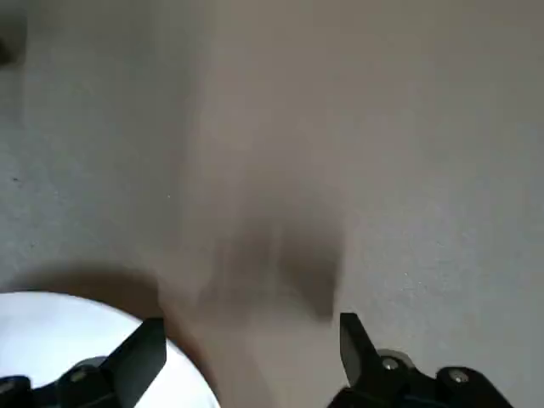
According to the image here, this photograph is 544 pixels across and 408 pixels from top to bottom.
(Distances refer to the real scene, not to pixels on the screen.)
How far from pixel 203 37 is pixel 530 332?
21.3 centimetres

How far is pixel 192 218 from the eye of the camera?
0.515 ft

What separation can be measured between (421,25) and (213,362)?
188mm

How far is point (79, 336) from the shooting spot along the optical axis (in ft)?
0.511

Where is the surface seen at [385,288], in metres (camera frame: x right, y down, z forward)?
(0.055, 0.041, 0.161)

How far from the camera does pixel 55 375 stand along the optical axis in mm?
160

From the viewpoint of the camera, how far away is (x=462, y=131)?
151 mm

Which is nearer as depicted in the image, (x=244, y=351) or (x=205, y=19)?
(x=205, y=19)

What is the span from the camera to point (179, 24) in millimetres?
146

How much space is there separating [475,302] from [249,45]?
0.164 m

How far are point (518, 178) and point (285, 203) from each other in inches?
4.36

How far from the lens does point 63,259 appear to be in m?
0.160

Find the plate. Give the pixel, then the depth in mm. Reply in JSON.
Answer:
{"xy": [60, 340], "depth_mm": 157}

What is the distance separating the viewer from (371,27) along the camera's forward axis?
0.146 metres

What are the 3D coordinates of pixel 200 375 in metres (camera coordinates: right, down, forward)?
(-0.035, 0.081, 0.157)

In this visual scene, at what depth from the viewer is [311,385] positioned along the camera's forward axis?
16.8cm
